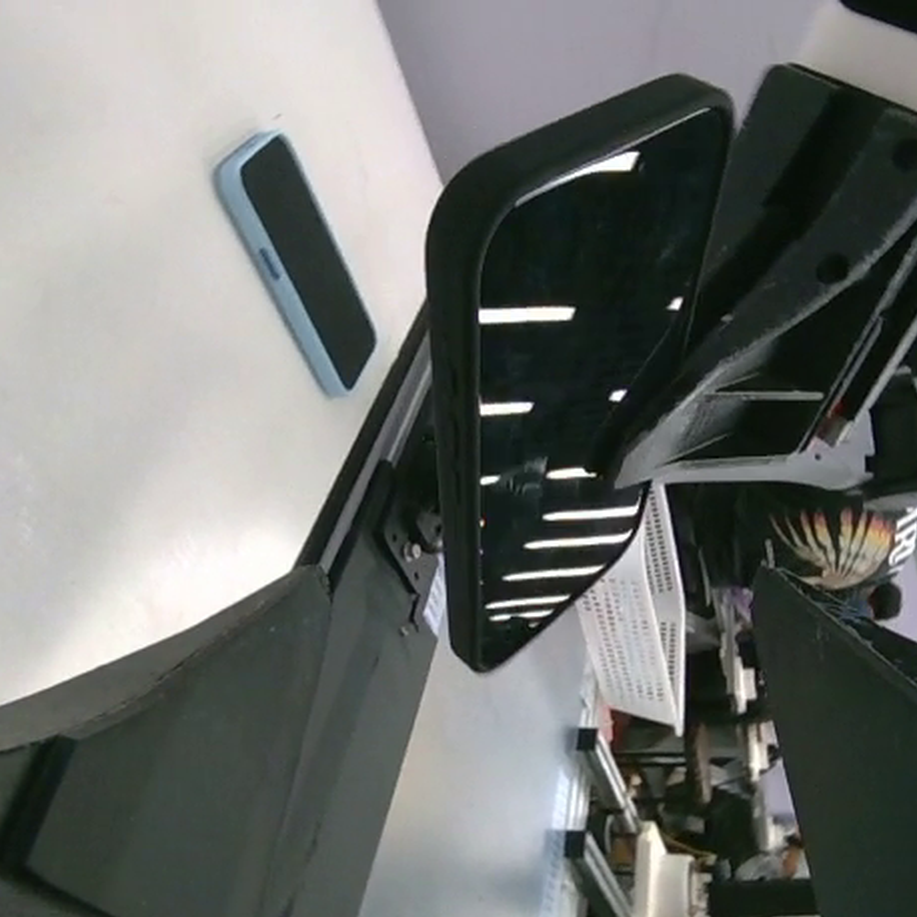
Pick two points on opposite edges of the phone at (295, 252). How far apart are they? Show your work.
True size ≈ 14.9 cm
Endpoints: (243, 146), (359, 379)
Apparent size = √((359 - 243)² + (379 - 146)²) = 260 px
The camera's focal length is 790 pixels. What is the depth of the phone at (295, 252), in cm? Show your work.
Distance from the camera = focal length × true size / apparent size = 790 × 14.9 / 260 = 45.3 cm
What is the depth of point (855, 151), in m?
0.215
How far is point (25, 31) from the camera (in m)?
0.308
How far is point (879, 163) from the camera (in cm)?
20.3
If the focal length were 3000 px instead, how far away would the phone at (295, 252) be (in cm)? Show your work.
Distance from the camera = focal length × true size / apparent size = 3000 × 14.9 / 260 = 171.9 cm
